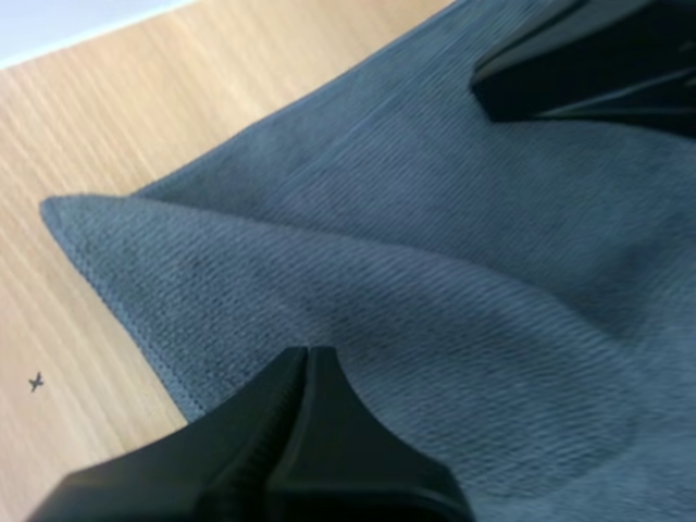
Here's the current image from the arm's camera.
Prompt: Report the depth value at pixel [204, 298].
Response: About 13.1 cm.

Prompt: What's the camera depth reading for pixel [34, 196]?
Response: Pixel [34, 196] sits about 15.1 cm away.

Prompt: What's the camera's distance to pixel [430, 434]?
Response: Looks like 13.5 cm.

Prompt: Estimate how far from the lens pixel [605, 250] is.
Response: The depth is 17.4 cm.

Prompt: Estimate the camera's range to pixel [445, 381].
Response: Its depth is about 14.0 cm.

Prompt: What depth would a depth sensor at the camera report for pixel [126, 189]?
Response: Its depth is about 15.6 cm.

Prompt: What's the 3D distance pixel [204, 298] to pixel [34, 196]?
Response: I get 7.9 cm.

